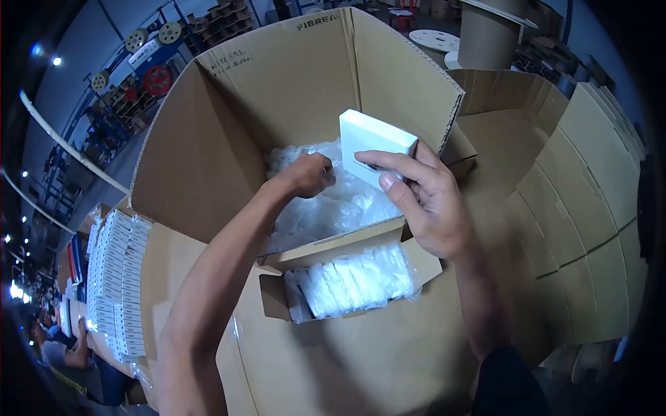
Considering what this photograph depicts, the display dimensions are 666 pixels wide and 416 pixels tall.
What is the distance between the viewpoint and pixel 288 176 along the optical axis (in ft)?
0.99

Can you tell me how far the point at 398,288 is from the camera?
1.031ft

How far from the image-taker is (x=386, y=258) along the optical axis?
1.104ft

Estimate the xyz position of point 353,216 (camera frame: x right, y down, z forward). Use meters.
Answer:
(0.051, 0.016, 0.431)

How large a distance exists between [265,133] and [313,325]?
444mm

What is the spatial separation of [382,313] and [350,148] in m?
0.32

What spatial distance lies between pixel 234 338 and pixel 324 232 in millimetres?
344

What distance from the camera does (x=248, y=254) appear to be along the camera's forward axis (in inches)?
9.08

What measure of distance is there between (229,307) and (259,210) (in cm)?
12.4

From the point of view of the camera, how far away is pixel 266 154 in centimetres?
52.4

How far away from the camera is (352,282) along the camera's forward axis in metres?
0.34

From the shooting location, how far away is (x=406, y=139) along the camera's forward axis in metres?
0.19

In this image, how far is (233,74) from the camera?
0.31 metres

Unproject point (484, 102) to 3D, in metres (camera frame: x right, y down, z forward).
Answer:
(0.543, -0.365, 0.522)

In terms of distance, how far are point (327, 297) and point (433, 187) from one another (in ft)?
0.81

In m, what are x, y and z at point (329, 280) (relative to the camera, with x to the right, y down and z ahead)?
(0.003, 0.121, 0.343)

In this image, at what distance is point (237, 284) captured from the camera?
0.709 feet
